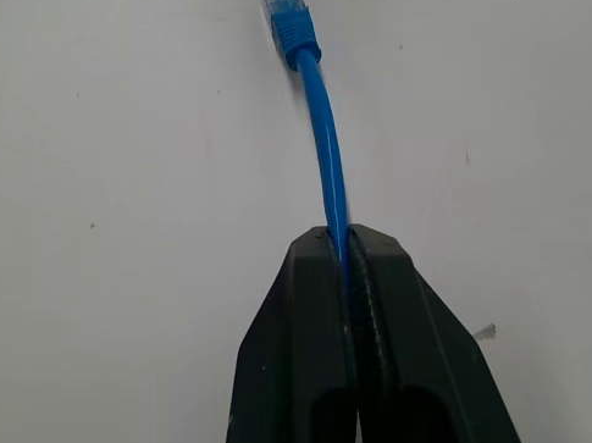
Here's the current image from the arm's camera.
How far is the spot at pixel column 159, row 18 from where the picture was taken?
153 mm.

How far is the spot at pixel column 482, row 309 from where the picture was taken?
111 mm.

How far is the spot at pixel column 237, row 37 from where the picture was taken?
149 mm.

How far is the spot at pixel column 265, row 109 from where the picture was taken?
135 mm.

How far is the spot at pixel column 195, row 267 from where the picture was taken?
115 mm.

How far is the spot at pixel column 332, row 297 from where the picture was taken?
72 mm.

